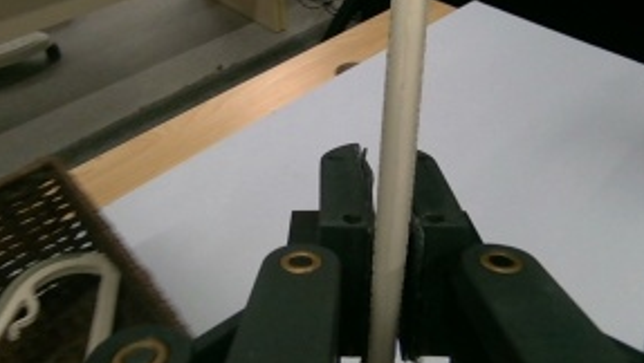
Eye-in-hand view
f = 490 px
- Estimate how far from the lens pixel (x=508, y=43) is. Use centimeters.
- Looks like 64cm.
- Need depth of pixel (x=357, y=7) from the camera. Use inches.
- Looks like 65in.
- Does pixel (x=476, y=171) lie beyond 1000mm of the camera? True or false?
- False
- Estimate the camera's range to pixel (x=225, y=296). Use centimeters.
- Approximately 39cm.
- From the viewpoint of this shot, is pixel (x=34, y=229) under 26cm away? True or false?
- False
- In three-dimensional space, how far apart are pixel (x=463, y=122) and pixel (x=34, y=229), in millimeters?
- Roughly 414mm.
